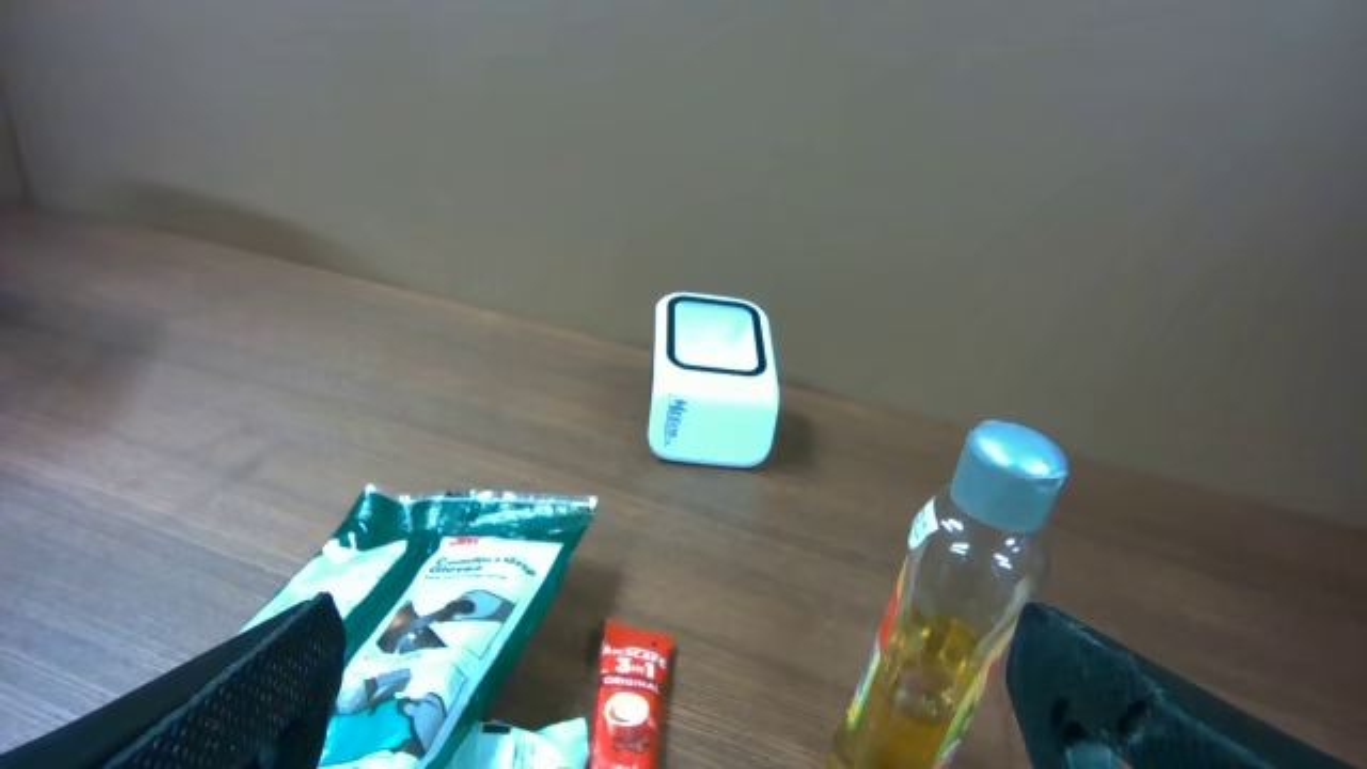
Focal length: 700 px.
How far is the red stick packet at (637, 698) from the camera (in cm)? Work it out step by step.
Real size: about 2.7 cm
Edge pixels: (599, 694), (663, 702)
Size in pixels = sqrt((663 - 599)^2 + (702 - 694)^2) = 64 px
Depth = focal length * real size / size in pixels = 700 * 2.7 / 64 = 29.5 cm
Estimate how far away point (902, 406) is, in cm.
62.6
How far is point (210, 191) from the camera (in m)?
0.77
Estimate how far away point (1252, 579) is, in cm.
45.7
